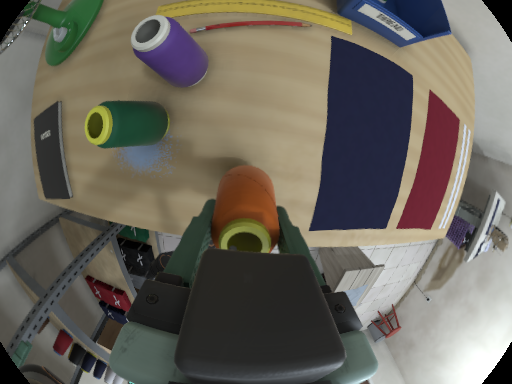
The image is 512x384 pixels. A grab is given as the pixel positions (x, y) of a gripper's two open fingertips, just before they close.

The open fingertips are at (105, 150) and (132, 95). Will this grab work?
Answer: Yes

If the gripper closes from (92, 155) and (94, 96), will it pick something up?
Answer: No

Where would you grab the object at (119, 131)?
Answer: [[120, 157], [124, 90]]

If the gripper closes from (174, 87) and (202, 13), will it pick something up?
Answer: No

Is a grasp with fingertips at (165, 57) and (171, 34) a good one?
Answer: No

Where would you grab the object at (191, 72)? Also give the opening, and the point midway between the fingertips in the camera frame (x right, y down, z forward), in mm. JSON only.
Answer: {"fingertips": [[141, 75], [195, 25]], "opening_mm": 68, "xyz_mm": [-81, -131, 112]}

